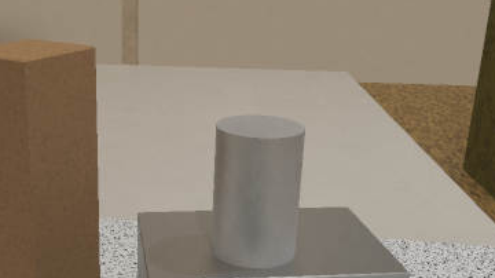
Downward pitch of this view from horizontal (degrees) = 16
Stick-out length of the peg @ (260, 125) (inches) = 2
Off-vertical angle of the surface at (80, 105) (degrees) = 0
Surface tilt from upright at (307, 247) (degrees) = 90
